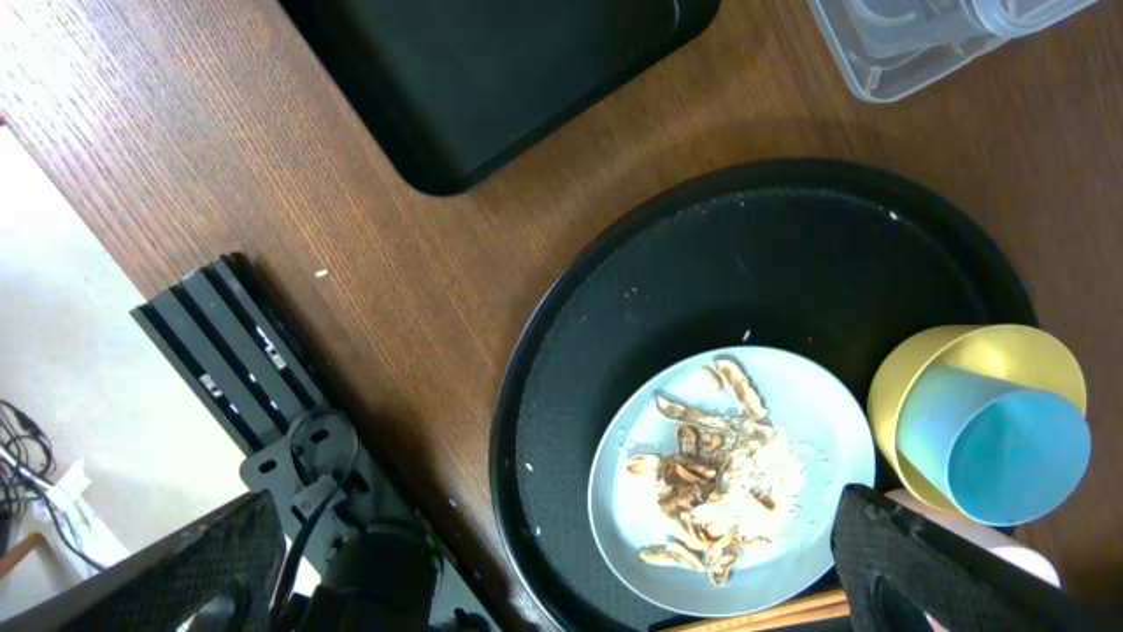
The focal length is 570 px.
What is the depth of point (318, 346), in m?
0.339
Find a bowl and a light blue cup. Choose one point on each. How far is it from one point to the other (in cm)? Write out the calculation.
Bowl: at (816, 413), depth ~ 37.0 cm
Light blue cup: at (992, 432), depth ~ 32.7 cm
Gap in the image plane ~ 8.4 cm
Depth gap = 37.0 - 32.7 = 4.3 cm
Total distance = sqrt(gap in the image plane**2 + depth gap**2) = sqrt(8.4**2 + 4.3**2) = 9.4 cm
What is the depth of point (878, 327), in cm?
36.6
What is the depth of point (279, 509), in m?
0.325
